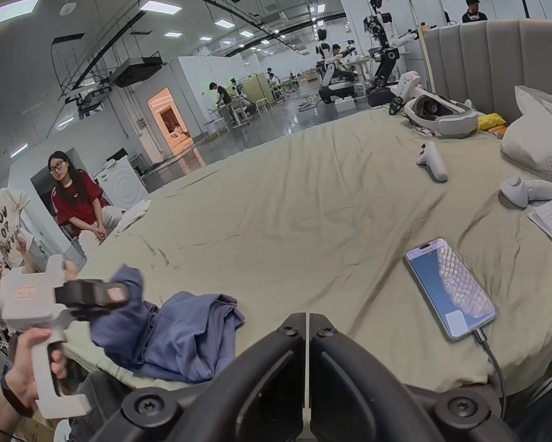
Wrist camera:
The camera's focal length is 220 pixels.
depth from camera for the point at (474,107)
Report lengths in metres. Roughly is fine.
0.53 m
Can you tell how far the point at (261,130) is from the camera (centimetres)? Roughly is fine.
417 cm
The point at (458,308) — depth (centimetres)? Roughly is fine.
19 cm
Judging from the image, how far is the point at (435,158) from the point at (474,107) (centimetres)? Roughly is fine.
50 cm
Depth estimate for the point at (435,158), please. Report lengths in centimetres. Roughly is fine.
39 cm
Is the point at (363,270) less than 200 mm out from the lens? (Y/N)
N
